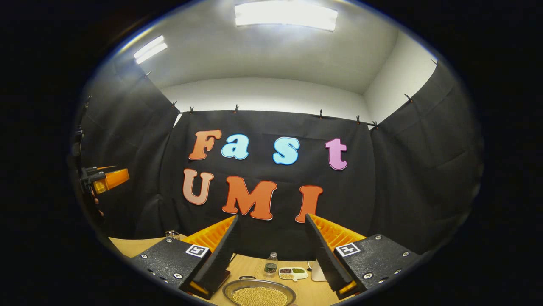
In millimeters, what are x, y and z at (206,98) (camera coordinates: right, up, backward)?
(-874, 1061, -1600)

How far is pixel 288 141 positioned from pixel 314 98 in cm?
119.6

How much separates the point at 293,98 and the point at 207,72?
1460mm

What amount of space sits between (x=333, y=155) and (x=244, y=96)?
1.430 m

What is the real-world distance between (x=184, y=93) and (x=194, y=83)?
269 mm

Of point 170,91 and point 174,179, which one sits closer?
point 174,179

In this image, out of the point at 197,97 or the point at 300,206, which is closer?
the point at 300,206

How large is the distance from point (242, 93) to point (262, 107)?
40.4 centimetres

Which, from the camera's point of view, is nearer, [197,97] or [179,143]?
[179,143]

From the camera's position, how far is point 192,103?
1.587 m

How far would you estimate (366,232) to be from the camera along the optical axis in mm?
693

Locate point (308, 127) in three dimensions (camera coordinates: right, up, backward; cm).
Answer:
(26.3, 29.8, -88.9)

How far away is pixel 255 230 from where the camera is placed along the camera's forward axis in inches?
29.34

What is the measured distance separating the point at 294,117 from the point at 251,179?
0.559m

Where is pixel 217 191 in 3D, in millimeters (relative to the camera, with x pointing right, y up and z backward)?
(-323, -181, -819)

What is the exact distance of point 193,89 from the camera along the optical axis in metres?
1.670

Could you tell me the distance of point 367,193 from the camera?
0.757 m

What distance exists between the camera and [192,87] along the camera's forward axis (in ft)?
5.514

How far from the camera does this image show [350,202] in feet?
2.454

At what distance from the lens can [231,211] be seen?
30.40 inches

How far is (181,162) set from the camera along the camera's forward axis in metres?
0.903
